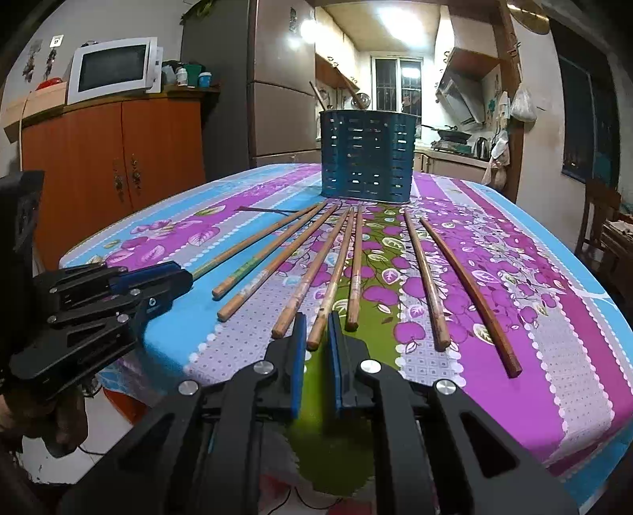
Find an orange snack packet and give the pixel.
The camera can't see the orange snack packet from here.
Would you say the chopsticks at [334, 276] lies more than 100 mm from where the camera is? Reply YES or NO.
YES
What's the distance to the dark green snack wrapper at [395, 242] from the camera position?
I don't see any dark green snack wrapper in this image.
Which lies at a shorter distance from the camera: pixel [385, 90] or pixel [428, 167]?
Pixel [428, 167]
